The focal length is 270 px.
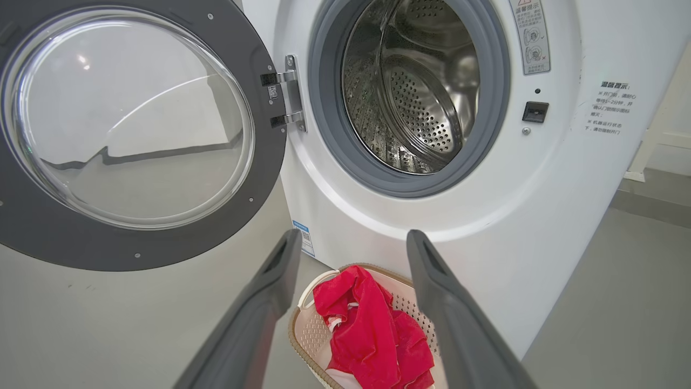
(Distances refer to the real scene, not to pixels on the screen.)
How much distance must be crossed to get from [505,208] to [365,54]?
476mm

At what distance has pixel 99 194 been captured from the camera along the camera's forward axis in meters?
0.35

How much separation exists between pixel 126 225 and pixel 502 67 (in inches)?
20.80

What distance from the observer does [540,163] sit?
0.30 metres

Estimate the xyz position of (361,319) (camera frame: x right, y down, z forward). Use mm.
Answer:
(33, 206, 445)

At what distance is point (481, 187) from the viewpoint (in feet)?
1.18

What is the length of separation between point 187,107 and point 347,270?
38.9cm

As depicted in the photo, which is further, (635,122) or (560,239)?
(560,239)

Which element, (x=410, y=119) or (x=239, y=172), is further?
(x=410, y=119)

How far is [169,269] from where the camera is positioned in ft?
2.60

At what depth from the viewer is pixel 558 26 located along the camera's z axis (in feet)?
0.77

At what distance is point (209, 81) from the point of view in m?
0.39

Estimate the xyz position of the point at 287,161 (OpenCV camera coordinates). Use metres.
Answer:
(-0.125, -0.078, 0.609)

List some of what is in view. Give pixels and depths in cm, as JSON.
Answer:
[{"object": "basket", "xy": [305, 332], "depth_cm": 46.8}]

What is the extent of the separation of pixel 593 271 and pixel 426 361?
531 millimetres

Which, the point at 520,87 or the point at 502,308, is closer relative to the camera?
the point at 520,87

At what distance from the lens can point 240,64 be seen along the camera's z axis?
0.41 meters

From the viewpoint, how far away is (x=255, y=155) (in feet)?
1.55
